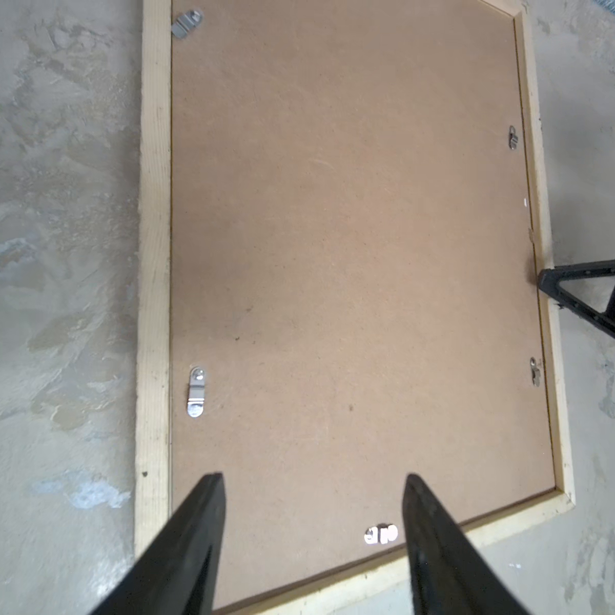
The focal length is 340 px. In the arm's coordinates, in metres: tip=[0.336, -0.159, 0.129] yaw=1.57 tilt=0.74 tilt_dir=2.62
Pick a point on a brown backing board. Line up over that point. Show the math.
Brown backing board: at (355, 302)
Spot straight below the gripper: (227, 427)
Offset right in the picture ≈ 0.083 m
Offset up in the picture ≈ 0.069 m
Picture right, in the arm's axes = (cos(yaw), sin(yaw)) = (cos(1.57), sin(1.57)) = (0.001, 1.000)
Picture up, in the arm's axes = (-sin(yaw), cos(yaw)) = (-1.000, 0.001)
Move = offset right × picture right + offset up × picture up = 0.083 × (0.001, 1.000) + 0.069 × (-1.000, 0.001) = (-0.069, 0.083) m
Target = tip + move = (0.336, -0.159) + (-0.069, 0.083) = (0.267, -0.076) m
Distance to move = √((-0.069)² + 0.083²) = 0.108 m
Lined up before moving (within 0.02 m)? 0.108 ≥ 0.02, so no
